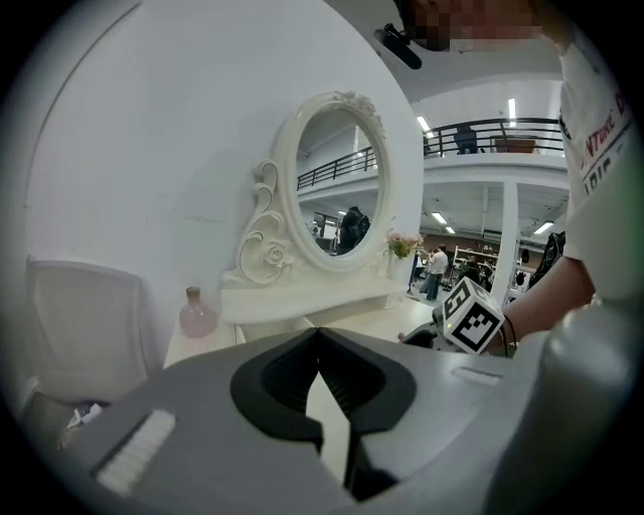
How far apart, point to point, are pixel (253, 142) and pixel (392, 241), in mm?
720 mm
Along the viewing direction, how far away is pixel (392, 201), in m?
0.631 m
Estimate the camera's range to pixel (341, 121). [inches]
17.8 in
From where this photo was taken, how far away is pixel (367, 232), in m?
0.655 m
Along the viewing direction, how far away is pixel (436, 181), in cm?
229.6 cm
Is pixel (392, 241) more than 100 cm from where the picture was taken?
No
